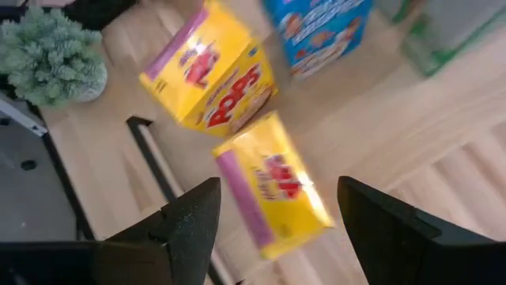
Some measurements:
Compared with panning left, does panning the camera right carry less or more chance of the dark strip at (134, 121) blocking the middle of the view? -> less
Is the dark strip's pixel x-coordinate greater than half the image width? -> no
